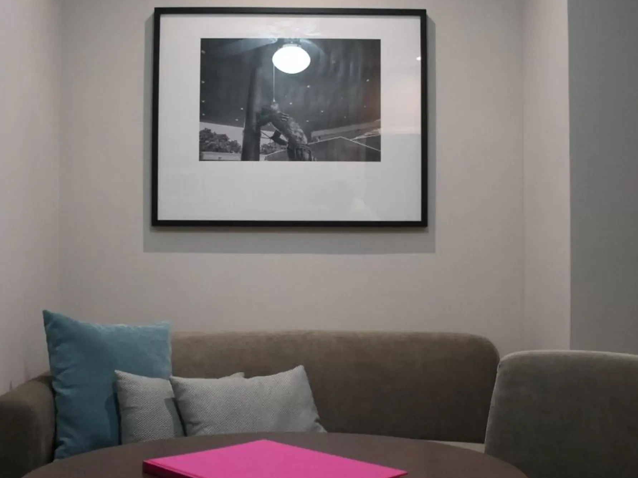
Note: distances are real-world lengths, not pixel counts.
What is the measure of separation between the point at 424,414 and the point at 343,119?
4.14 feet

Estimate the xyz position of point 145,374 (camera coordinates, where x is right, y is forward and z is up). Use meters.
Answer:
(-0.59, 2.65, -0.46)

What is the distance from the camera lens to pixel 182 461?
1.35 meters

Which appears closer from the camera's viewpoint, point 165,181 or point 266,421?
point 266,421

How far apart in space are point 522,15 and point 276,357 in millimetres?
1800

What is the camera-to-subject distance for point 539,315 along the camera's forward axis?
320cm

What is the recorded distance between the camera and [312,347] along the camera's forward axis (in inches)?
119

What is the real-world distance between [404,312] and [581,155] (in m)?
0.96

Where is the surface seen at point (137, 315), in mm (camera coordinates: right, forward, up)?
(-763, 3307, -323)

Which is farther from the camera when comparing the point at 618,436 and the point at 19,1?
the point at 19,1

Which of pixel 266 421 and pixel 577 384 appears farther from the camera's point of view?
pixel 266 421

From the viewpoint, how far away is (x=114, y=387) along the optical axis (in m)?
2.56

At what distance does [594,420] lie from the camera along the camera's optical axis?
167cm

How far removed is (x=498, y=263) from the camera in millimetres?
3403

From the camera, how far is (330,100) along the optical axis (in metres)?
3.37

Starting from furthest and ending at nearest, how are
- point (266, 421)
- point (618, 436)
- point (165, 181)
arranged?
1. point (165, 181)
2. point (266, 421)
3. point (618, 436)

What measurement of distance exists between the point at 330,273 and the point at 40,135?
4.22ft

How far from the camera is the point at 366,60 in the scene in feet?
11.2

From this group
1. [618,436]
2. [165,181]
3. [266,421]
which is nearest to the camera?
[618,436]

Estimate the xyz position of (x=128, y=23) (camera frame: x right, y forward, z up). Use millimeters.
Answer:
(-811, 3380, 913)

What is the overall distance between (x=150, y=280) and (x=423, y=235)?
3.84 ft

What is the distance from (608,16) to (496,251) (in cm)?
102

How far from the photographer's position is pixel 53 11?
3.24 metres
